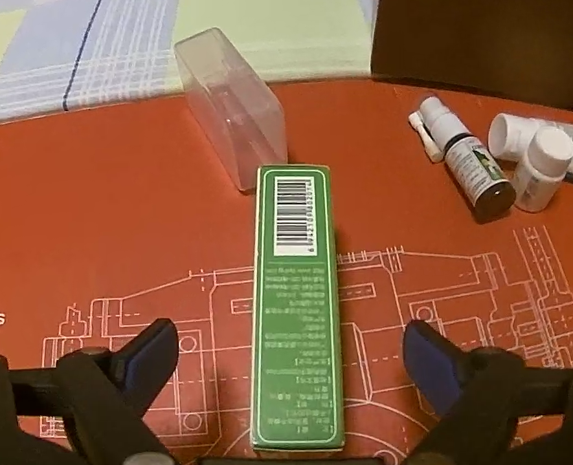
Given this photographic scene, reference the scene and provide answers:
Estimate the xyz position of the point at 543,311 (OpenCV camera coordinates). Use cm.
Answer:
(13.3, 4.2, 22.4)

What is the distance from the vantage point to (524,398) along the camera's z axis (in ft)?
0.281

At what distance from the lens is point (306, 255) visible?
181mm

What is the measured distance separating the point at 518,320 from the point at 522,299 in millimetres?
12

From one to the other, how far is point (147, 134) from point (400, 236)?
164 mm

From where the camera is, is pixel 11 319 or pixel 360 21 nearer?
pixel 11 319

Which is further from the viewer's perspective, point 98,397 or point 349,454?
point 349,454

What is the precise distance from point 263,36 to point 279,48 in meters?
0.019

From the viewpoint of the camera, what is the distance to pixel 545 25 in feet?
0.793

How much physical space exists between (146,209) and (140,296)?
0.052m

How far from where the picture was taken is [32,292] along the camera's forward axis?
232 mm

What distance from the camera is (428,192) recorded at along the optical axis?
26.3 cm

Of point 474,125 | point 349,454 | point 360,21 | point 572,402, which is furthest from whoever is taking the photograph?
point 360,21

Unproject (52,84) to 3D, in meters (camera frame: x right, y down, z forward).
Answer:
(-0.171, -0.106, 0.310)

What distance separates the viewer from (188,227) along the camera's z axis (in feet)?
0.830

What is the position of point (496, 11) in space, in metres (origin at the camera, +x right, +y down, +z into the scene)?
(0.124, -0.129, 0.243)

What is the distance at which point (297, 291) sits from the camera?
6.82 inches

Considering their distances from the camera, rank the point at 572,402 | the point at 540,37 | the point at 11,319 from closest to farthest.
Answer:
the point at 572,402 → the point at 11,319 → the point at 540,37

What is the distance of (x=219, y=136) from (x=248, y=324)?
0.315ft

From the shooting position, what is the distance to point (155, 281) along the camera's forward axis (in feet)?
0.777

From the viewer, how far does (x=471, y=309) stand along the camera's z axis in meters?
0.226

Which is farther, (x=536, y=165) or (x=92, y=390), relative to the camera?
(x=536, y=165)

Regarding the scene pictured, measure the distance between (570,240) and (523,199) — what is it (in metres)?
0.039
